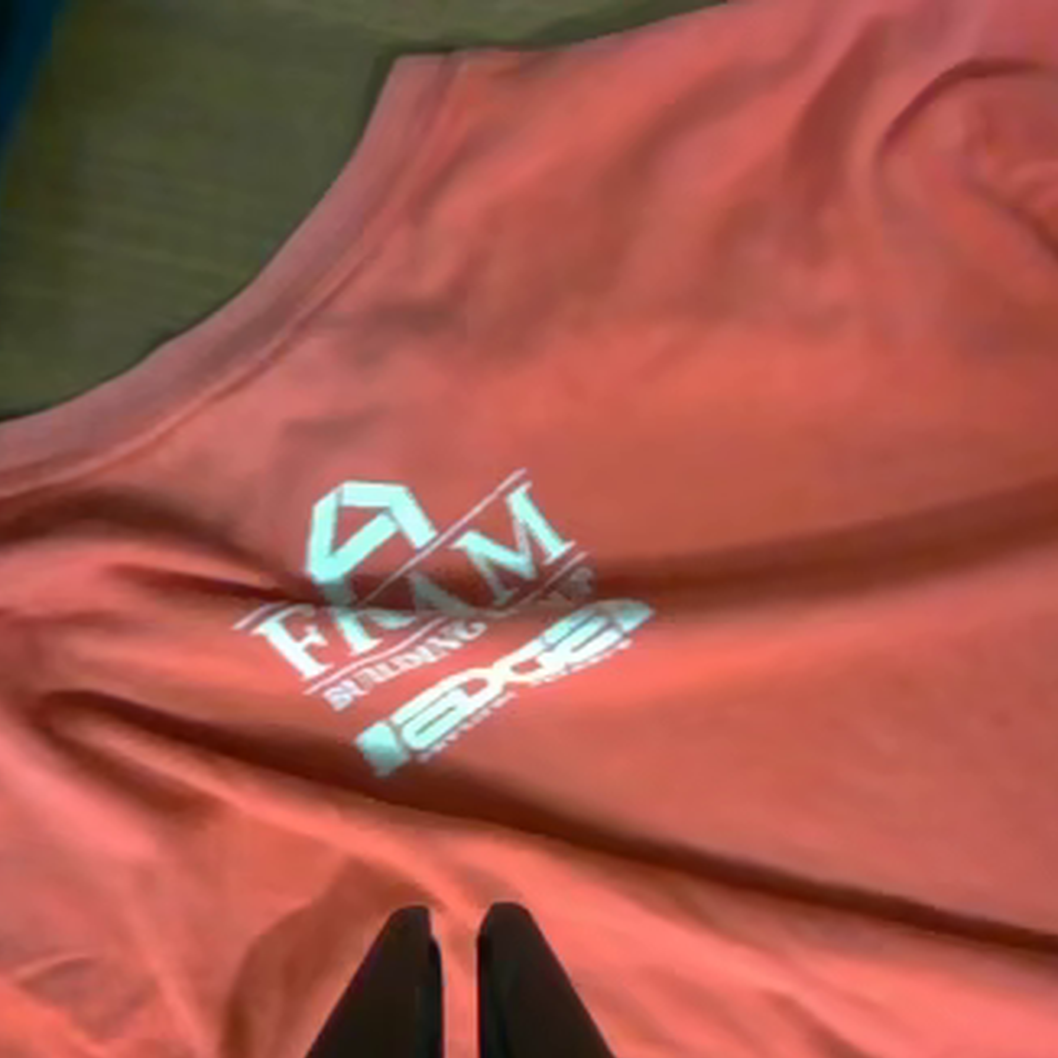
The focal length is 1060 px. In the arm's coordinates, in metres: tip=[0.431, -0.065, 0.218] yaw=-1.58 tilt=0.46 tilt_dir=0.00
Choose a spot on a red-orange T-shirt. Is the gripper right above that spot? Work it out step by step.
Red-orange T-shirt: pixel (774, 556)
Going straight down, the gripper lands at: (467, 698)
Gap right in the image: about 0.095 m
Gap up in the image: about 0.045 m
Image right, in the arm's axes = (cos(yaw), sin(yaw)) = (cos(-1.58), sin(-1.58)) = (-0.009, -1.000)
Image up, in the arm's axes = (-sin(yaw), cos(yaw)) = (1.000, -0.009)
Move = gap right * image right + gap up * image up = 0.095 * (-0.009, -1.000) + 0.045 * (1.000, -0.009) = (0.044, -0.095) m
Goal = tip + move = (0.431, -0.065) + (0.044, -0.095) = (0.475, -0.160) m
Distance to move = sqrt(0.044^2 + (-0.095)^2) = 0.105 m
Lined up (within 0.02 m)? 0.105 >= 0.02, so no
